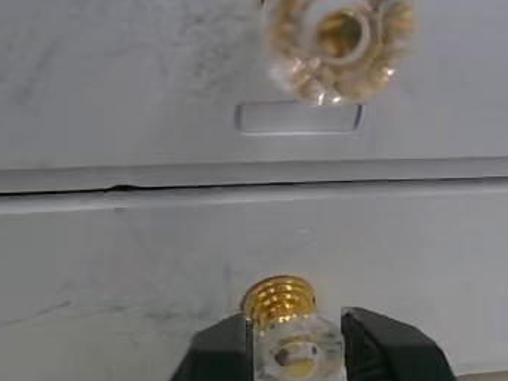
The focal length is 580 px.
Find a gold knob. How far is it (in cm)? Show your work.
Location: (336, 5)
Endpoints: (262, 22), (412, 22)
Apparent span = 412 - 262 = 150 px
True span ~ 1.9 cm
Depth = focal length * true span / apparent span = 580 * 1.9 / 150 = 7.3 cm
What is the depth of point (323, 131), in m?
0.087
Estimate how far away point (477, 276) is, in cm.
11.4
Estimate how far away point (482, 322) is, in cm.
12.3
